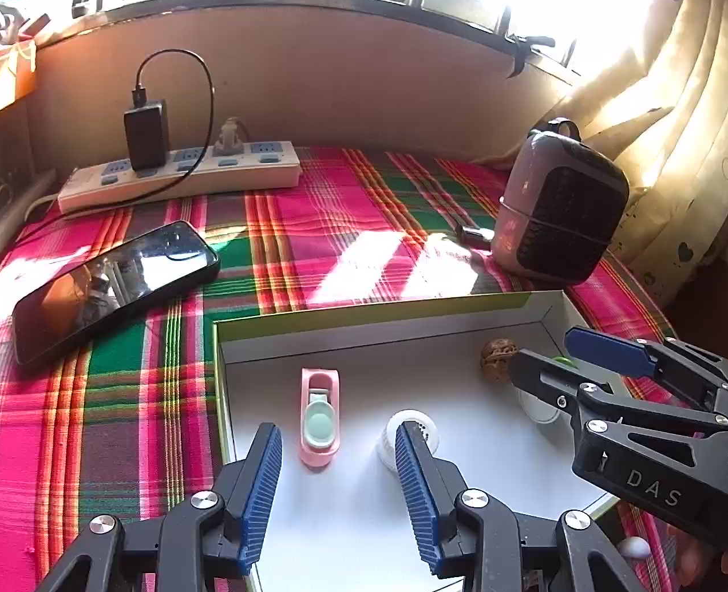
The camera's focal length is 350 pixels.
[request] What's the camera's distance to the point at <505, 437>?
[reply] 18.2 cm
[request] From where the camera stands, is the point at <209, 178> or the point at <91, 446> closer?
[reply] The point at <91, 446>
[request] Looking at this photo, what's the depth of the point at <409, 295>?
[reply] 25.3 cm
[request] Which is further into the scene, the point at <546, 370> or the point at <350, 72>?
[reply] The point at <350, 72>
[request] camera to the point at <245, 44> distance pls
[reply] 34.5 cm
